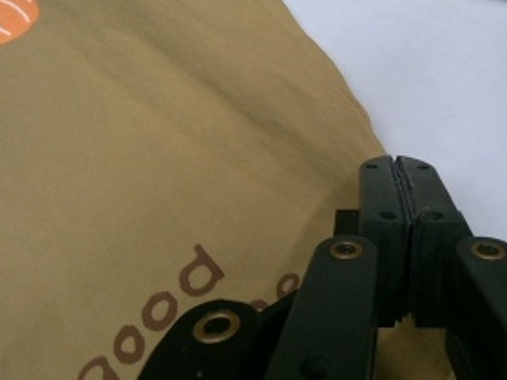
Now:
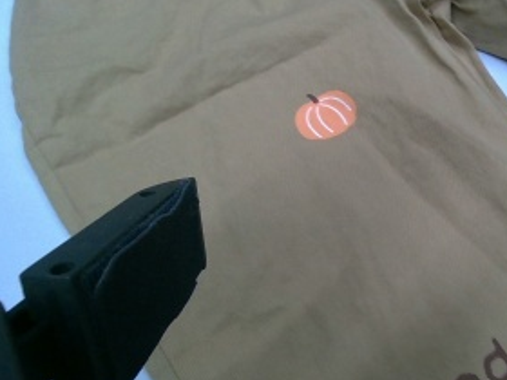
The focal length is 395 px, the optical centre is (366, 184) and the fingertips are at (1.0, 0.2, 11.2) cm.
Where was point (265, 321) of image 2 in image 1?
out of view
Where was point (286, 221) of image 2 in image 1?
out of view
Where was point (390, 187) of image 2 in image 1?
[85, 91]
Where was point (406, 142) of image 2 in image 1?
[104, 30]
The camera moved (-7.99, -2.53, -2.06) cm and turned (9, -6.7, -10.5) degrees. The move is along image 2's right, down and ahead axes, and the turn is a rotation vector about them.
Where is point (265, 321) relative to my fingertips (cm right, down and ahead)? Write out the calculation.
Match in image 1: out of view, so can't triangulate
Estimated depth: about 12.9 cm
Right of the camera = (x - centre x) * depth / focal length = (265 - 366) * 12.9 / 395 = -3.3 cm
Down from the camera = (y - centre y) * depth / focal length = (321 - 184) * 12.9 / 395 = 4.5 cm
From the fingertips = (right, down, depth) - fingertips = (-3.3, 4.5, 12.9) - (1.0, 0.2, 11.2) = (-4.3, 4.3, 1.7) cm
Would the fingertips close on that exact spot? no
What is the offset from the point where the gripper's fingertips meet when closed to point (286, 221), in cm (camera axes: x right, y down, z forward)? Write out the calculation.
Match in image 1: out of view, so can't triangulate
Estimated depth: about 14.9 cm
Right of the camera = (x - centre x) * depth / focal length = (286 - 366) * 14.9 / 395 = -3.0 cm
Down from the camera = (y - centre y) * depth / focal length = (221 - 184) * 14.9 / 395 = 1.4 cm
From the fingertips = (right, down, depth) - fingertips = (-3.0, 1.4, 14.9) - (1.0, 0.2, 11.2) = (-4.0, 1.2, 3.7) cm
Would the fingertips close on that exact spot? no
